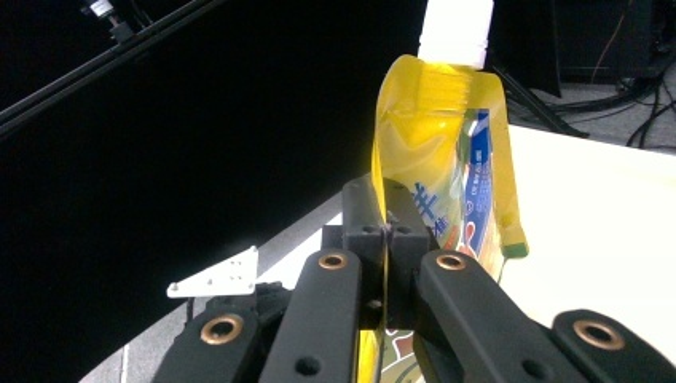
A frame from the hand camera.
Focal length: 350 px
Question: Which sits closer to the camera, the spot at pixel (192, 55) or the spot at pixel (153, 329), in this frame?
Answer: the spot at pixel (192, 55)

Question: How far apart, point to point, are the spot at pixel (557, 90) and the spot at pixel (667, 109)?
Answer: 36.6 centimetres

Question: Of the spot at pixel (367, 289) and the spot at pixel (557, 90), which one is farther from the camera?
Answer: the spot at pixel (557, 90)

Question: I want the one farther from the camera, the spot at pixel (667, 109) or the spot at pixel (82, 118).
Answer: the spot at pixel (667, 109)

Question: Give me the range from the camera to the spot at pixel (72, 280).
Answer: 105.9 centimetres

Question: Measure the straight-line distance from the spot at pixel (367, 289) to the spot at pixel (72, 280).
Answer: 130.1 centimetres

